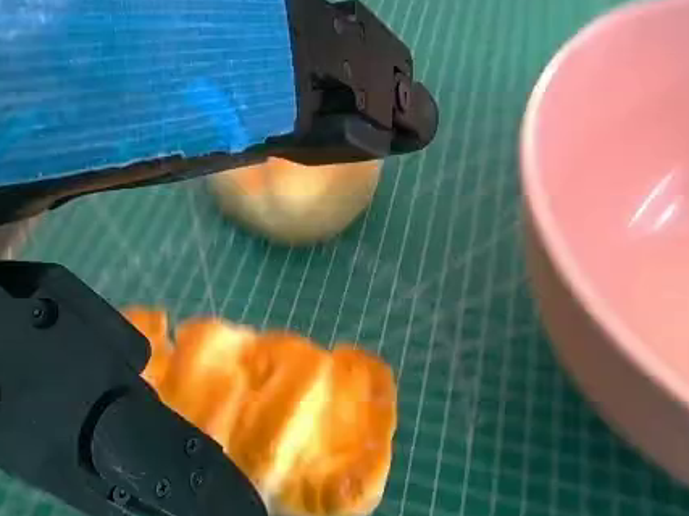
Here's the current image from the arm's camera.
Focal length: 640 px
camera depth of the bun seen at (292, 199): 25.7cm
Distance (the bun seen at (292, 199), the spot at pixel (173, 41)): 18.8cm
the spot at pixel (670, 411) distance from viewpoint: 14.1cm
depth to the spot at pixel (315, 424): 19.5cm
